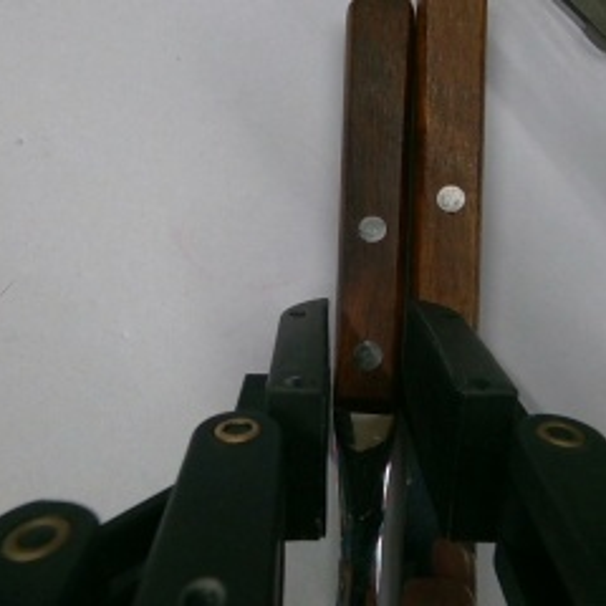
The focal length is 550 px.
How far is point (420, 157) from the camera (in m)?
0.12
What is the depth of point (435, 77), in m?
0.12
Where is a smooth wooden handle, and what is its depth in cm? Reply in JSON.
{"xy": [382, 190], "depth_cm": 11.6}
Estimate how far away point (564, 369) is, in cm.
11.5
